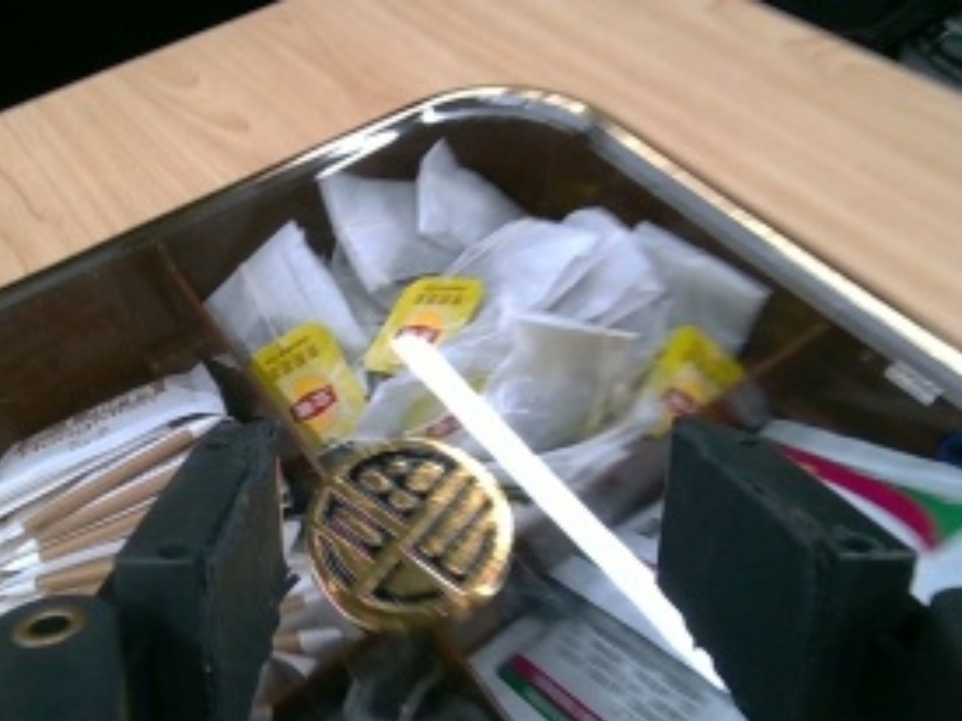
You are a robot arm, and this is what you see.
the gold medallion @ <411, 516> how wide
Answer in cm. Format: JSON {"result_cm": 3.2}
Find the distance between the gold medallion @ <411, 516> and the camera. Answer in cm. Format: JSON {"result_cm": 12.4}
